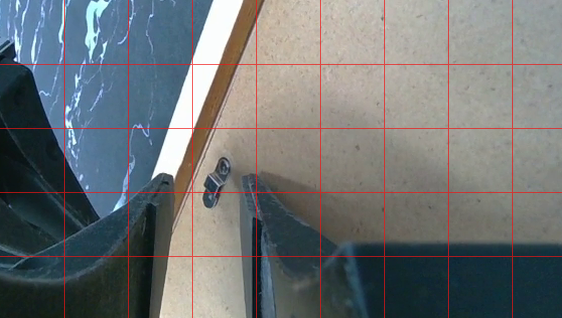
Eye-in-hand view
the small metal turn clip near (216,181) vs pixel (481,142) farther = The small metal turn clip near (216,181)
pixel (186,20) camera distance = 19 centimetres
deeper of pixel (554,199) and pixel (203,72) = Pixel (203,72)
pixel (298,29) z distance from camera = 13 centimetres
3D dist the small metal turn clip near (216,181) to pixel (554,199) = 11 centimetres
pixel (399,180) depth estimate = 12 centimetres
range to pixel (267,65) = 15 centimetres
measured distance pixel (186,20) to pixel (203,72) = 5 centimetres
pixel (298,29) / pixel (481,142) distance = 6 centimetres
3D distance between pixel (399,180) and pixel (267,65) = 6 centimetres
